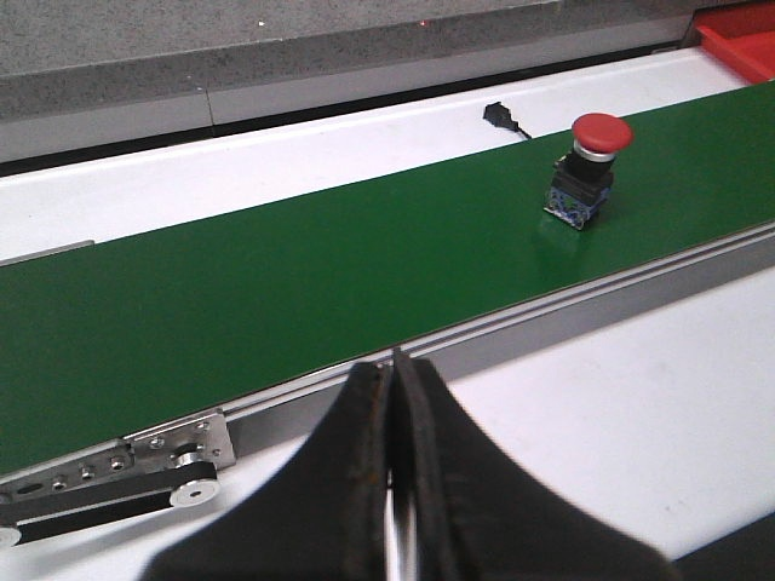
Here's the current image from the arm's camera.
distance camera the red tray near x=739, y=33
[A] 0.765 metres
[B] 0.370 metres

A

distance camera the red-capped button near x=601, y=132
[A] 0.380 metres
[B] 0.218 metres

A

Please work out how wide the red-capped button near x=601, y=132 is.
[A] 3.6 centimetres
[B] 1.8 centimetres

A

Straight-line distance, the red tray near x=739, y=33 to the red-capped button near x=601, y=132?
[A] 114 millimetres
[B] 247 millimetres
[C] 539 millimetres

C

